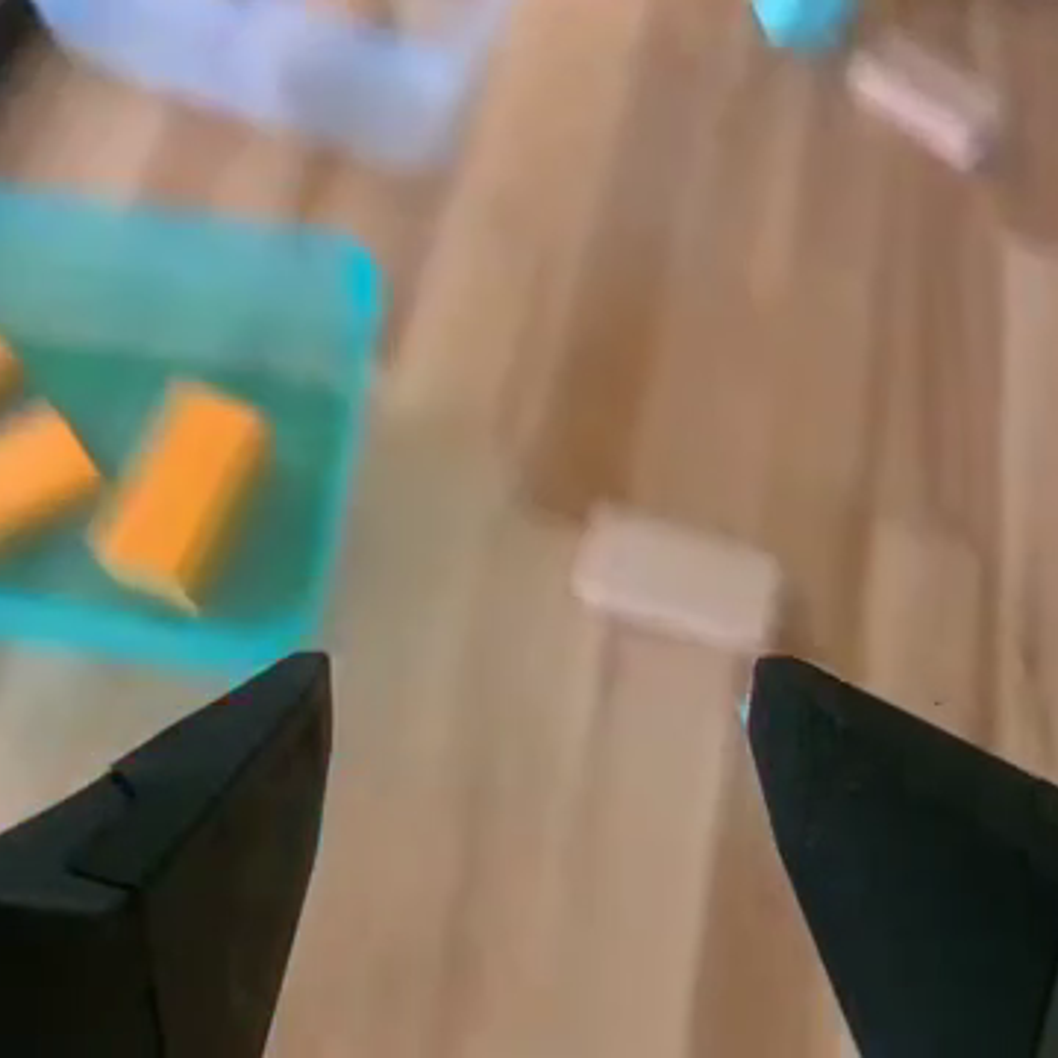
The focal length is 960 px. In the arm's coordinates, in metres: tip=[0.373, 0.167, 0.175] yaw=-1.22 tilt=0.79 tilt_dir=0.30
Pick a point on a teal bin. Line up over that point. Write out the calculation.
Teal bin: pixel (133, 298)
Spot straight below the gripper: (477, 874)
Offset right in the image ≈ -0.117 m
Offset up in the image ≈ 0.180 m
Image right, in the arm's axes = (cos(yaw), sin(yaw)) = (cos(-1.22), sin(-1.22)) = (0.344, -0.939)
Image up, in the arm's axes = (-sin(yaw), cos(yaw)) = (0.939, 0.344)
Move = offset right · image right + offset up · image up = -0.117 · (0.344, -0.939) + 0.180 · (0.939, 0.344) = (0.129, 0.172) m
Target = tip + move = (0.373, 0.167) + (0.129, 0.172) = (0.502, 0.339) m
Distance to move = √(0.129² + 0.172²) = 0.215 m
Lined up before moving (within 0.02 m)? 0.215 ≥ 0.02, so no
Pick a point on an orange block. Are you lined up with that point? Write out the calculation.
Orange block: pixel (166, 527)
Spot straight below the gripper: (477, 874)
Offset right in the image ≈ -0.093 m
Offset up in the image ≈ 0.093 m
Image right, in the arm's axes = (cos(yaw), sin(yaw)) = (cos(-1.22), sin(-1.22)) = (0.344, -0.939)
Image up, in the arm's axes = (-sin(yaw), cos(yaw)) = (0.939, 0.344)
Move = offset right · image right + offset up · image up = -0.093 · (0.344, -0.939) + 0.093 · (0.939, 0.344) = (0.055, 0.119) m
Target = tip + move = (0.373, 0.167) + (0.055, 0.119) = (0.428, 0.286) m
Distance to move = √(0.055² + 0.119²) = 0.131 m
Lined up (within 0.02 m)? 0.131 ≥ 0.02, so no
